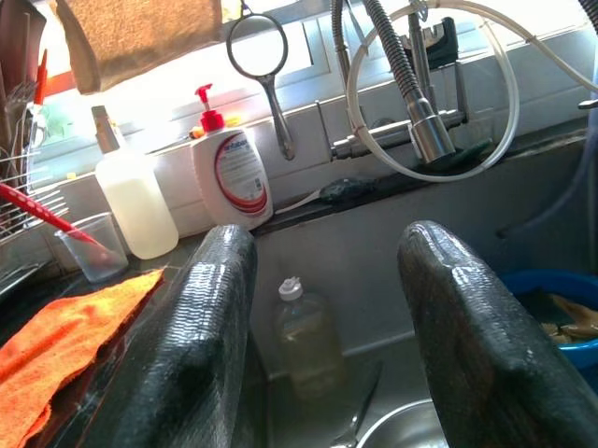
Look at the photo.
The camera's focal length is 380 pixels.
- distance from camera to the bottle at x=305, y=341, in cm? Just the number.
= 47
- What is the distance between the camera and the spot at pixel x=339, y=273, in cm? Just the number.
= 51
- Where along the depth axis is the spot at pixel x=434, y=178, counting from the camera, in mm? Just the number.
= 461
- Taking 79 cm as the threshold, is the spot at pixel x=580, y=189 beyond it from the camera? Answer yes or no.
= no
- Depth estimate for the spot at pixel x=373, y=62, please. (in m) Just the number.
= 0.52
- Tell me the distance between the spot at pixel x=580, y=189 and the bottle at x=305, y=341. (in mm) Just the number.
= 418
